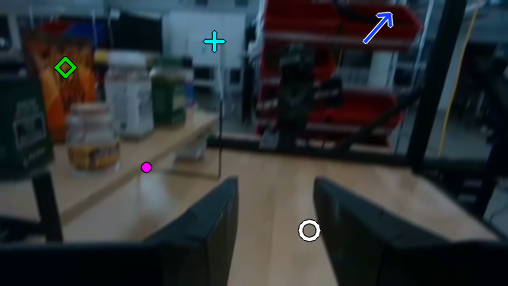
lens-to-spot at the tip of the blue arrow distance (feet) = 6.2
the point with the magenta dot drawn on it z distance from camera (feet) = 0.9
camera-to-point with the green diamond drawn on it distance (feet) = 0.9
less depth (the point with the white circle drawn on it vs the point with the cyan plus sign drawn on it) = point with the white circle drawn on it
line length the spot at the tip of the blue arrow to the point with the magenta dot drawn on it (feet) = 7.2
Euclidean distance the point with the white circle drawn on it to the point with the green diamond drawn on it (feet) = 1.3
